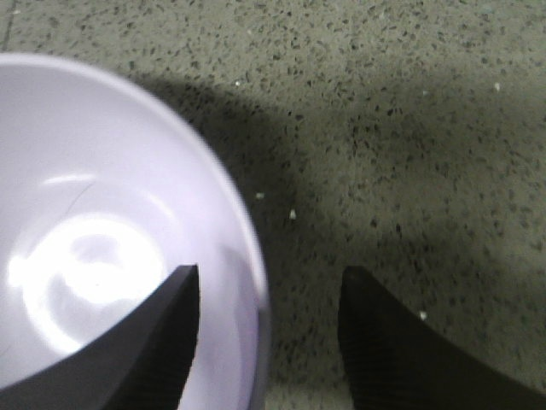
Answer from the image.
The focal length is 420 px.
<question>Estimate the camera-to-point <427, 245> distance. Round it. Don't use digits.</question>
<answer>sixteen centimetres</answer>
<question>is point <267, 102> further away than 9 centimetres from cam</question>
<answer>yep</answer>
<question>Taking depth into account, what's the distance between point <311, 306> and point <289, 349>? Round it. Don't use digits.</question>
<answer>two centimetres</answer>
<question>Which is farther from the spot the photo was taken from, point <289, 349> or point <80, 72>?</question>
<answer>point <289, 349></answer>
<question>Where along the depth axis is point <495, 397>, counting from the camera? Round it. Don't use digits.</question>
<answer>six centimetres</answer>
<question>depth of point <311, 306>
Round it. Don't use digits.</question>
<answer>sixteen centimetres</answer>
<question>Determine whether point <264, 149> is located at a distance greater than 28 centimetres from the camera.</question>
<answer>nope</answer>
